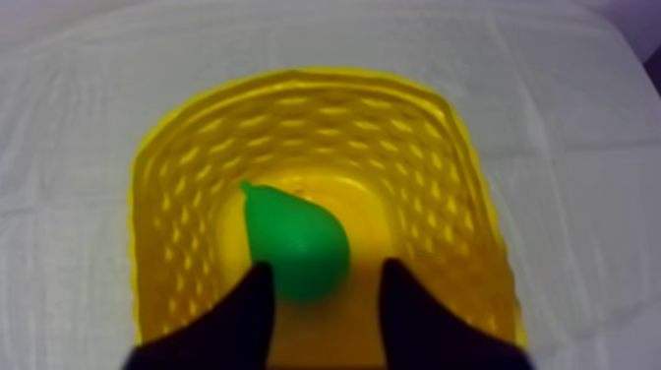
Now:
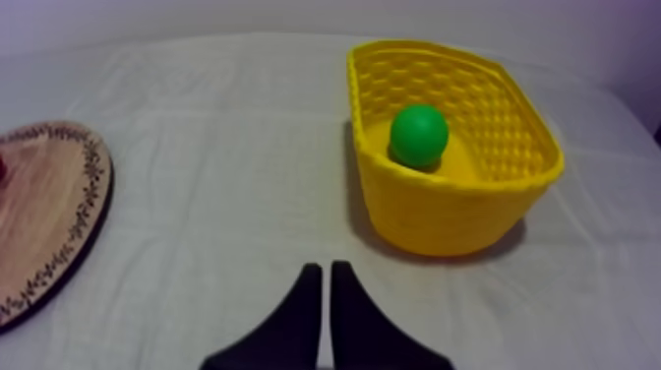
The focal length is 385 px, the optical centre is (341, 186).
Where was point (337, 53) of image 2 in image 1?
[198, 24]
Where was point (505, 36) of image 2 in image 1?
out of view
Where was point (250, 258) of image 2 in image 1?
out of view
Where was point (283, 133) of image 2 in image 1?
[117, 229]
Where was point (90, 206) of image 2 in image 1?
out of view
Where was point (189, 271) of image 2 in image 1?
out of view
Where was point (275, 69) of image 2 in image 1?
[109, 84]
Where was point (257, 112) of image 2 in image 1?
[83, 190]
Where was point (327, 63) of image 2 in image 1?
[180, 51]
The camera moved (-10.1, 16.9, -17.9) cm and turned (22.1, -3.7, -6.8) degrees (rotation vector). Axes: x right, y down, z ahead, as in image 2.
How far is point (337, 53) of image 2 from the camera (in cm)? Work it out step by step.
In image 1: (198, 24)
Lens distortion: too large to triangulate
Estimated depth: about 56.3 cm
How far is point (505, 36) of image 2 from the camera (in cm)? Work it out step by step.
In image 1: out of view, so can't triangulate
Estimated depth: about 59.7 cm
